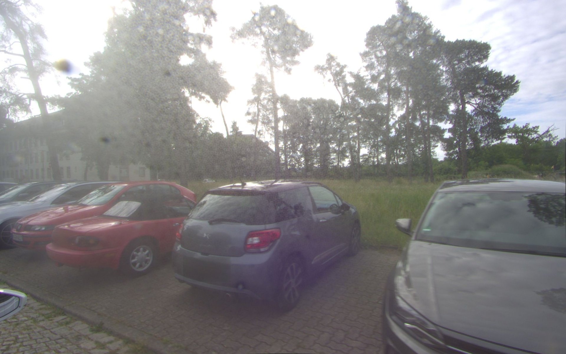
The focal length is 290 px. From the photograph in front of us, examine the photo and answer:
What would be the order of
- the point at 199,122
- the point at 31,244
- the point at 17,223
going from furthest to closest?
1. the point at 199,122
2. the point at 17,223
3. the point at 31,244

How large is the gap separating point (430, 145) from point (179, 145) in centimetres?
3504

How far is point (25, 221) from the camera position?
5.76 m

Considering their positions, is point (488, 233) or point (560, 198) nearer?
point (560, 198)

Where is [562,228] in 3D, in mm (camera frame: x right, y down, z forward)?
(2359, 375, 2447)

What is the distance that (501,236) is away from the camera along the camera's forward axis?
154 inches

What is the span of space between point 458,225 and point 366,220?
150 inches

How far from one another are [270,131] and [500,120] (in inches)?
1526

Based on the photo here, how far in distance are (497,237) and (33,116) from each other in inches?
1367

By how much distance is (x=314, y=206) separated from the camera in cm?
411

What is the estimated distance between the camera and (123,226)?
14.7 ft

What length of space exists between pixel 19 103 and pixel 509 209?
109 ft

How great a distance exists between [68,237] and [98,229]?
466 millimetres

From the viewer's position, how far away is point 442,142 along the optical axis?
48.7 metres

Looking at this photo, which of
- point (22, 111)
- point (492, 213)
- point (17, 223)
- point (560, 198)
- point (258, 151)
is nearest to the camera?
point (560, 198)

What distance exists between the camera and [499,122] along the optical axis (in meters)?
36.6

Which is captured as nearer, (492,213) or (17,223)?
(492,213)

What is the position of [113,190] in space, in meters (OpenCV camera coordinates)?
(-4.16, 0.18, 7.07)

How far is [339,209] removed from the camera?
477cm

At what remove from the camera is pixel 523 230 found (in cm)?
308

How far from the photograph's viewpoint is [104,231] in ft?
14.0

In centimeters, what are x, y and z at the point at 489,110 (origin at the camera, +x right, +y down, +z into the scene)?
(2817, -944, 3960)

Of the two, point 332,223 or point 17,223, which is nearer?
point 332,223
